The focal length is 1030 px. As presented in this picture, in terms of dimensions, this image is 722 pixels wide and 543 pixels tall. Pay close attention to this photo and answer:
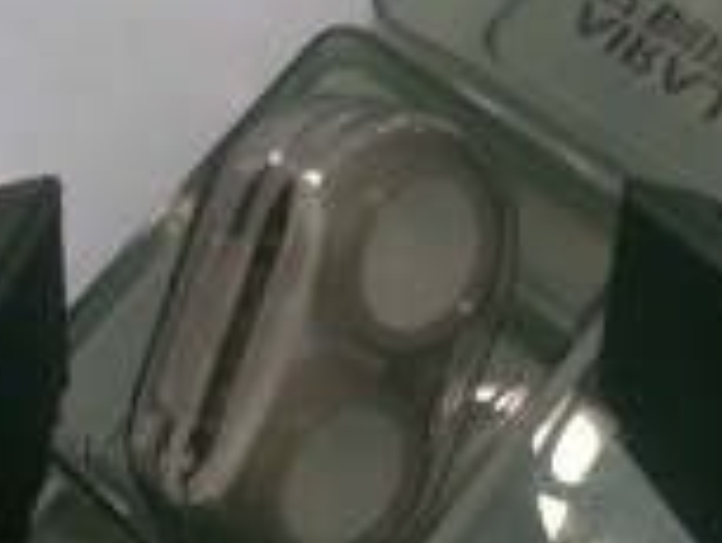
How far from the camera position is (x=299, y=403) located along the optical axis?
12.4cm

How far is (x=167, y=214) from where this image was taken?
0.17m

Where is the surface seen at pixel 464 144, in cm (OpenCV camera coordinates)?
(1.2, -1.6, 12.8)

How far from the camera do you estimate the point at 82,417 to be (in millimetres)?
154

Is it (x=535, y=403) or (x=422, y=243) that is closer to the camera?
(x=422, y=243)

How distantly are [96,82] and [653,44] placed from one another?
95mm

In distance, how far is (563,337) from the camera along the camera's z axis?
0.16 metres

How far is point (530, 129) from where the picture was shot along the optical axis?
0.561 feet

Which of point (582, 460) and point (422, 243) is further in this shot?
point (582, 460)

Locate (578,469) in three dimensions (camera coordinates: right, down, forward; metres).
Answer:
(0.030, 0.028, 0.153)

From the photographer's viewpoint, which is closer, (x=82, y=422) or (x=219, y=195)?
(x=219, y=195)

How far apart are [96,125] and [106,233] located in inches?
0.78

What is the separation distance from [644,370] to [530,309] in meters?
0.06

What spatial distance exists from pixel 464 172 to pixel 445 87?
48 mm

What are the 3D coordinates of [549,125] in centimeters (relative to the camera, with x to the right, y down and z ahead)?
(3.0, -2.4, 17.1)

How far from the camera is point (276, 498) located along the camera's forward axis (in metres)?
0.12

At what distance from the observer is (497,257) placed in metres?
0.14

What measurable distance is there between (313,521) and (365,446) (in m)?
0.01

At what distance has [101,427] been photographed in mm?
153

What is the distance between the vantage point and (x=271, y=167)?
0.12m

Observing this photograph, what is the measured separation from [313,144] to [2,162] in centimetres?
7.3
